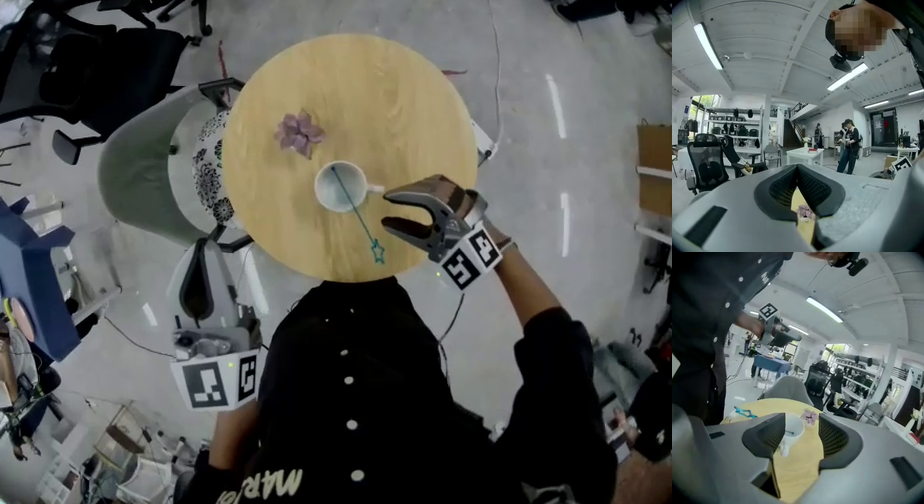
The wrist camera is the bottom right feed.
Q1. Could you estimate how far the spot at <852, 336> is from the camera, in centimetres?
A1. 245.3 cm

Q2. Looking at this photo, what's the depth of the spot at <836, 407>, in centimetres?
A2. 119.3 cm

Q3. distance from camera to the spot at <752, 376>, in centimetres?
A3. 225.5 cm

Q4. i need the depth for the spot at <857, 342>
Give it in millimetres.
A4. 2529 mm

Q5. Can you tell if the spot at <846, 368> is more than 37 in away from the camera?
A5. yes

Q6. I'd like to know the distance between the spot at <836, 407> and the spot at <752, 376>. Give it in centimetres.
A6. 250.2 cm

